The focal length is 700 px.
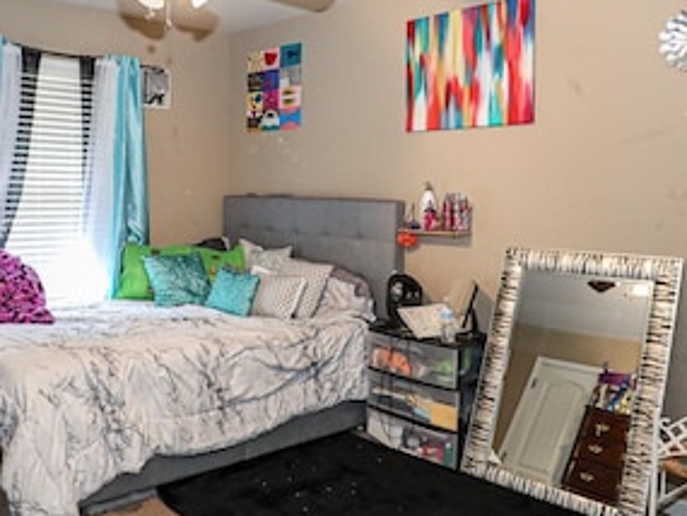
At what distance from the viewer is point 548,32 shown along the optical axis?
3.45 m

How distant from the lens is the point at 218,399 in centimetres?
322

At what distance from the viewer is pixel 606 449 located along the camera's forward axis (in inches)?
124

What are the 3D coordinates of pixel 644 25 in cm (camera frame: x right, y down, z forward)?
(130, -103, 317)

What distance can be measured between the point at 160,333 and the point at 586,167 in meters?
2.15

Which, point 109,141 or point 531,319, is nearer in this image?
point 531,319

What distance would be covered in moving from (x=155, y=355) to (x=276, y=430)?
31.7 inches

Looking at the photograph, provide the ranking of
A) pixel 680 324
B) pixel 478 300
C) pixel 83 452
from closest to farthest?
pixel 83 452 → pixel 680 324 → pixel 478 300

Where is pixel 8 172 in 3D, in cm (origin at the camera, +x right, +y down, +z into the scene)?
(-202, -51, 399)

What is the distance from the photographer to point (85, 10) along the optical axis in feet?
14.0

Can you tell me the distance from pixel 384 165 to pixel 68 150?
199cm

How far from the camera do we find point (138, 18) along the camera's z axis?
4.51 meters

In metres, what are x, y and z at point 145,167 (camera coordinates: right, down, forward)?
(-1.36, -0.62, 4.64)

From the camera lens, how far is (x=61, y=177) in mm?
4244

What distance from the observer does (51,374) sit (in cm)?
267

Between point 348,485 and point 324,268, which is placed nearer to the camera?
point 348,485

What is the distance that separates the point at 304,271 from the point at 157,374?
1.34 metres

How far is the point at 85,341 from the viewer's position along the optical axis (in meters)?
3.11

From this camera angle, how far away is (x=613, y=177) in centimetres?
335

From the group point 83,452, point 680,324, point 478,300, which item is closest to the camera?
point 83,452

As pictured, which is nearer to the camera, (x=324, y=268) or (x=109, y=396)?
(x=109, y=396)

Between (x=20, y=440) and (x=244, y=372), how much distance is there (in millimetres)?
1055

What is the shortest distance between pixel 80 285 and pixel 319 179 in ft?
5.49
